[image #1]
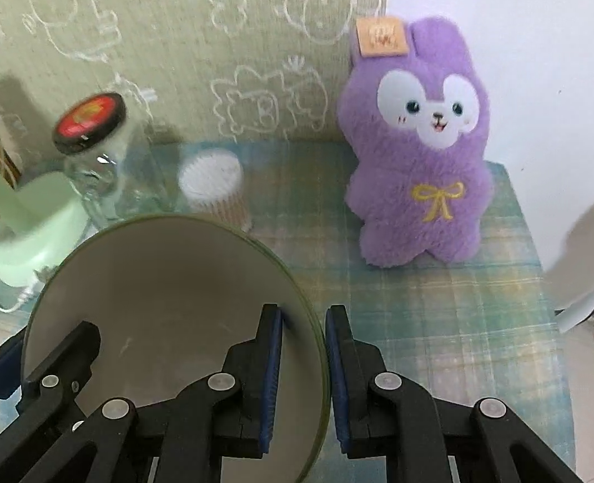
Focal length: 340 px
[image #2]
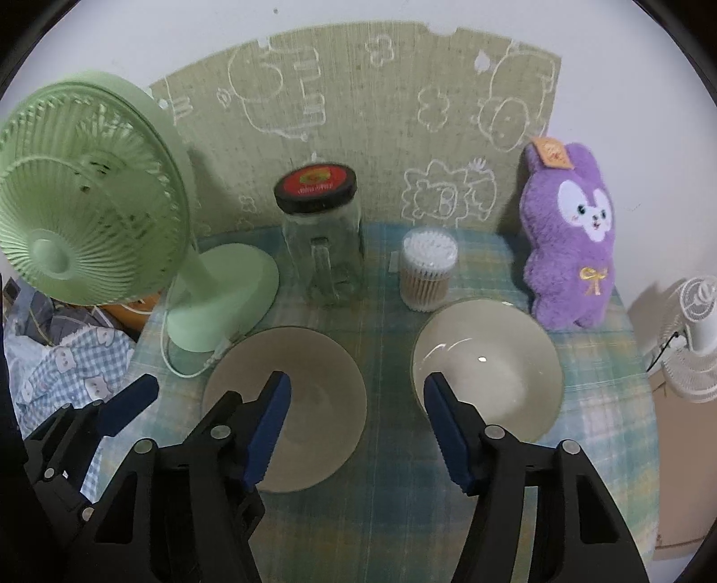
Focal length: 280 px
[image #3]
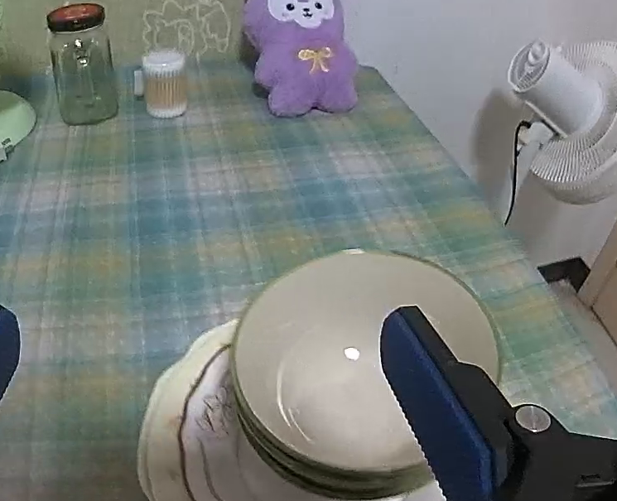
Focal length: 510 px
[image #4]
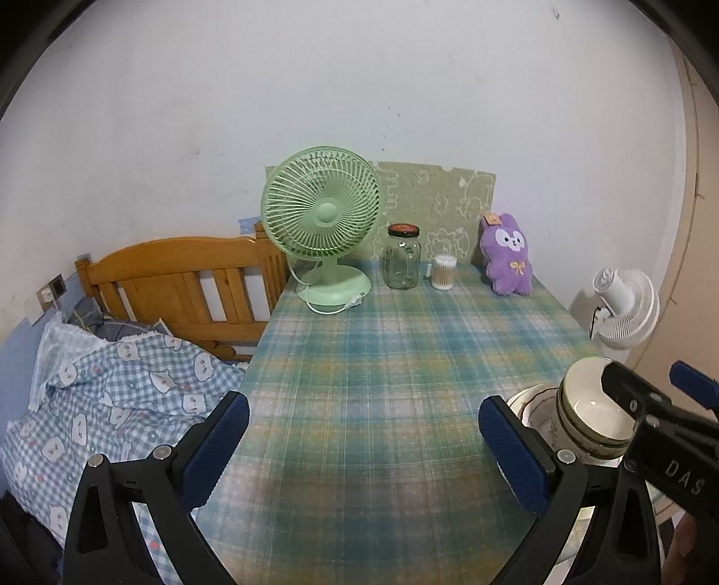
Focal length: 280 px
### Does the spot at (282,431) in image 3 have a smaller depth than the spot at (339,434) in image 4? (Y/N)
Y

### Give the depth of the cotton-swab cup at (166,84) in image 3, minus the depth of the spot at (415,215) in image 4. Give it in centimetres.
-10.4 cm

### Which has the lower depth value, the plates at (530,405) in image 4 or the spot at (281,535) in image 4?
The spot at (281,535) in image 4

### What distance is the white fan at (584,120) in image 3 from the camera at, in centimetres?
Roughly 73.0 cm

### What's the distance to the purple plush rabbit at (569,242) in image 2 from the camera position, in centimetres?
Roughly 21.4 cm

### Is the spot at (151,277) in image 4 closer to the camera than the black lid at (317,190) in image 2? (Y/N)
N

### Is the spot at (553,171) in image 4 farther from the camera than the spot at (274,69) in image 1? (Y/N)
Y

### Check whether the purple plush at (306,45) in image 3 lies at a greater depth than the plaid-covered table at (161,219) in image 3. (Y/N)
Y

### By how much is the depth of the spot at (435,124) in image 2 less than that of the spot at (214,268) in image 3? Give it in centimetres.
18.5 cm

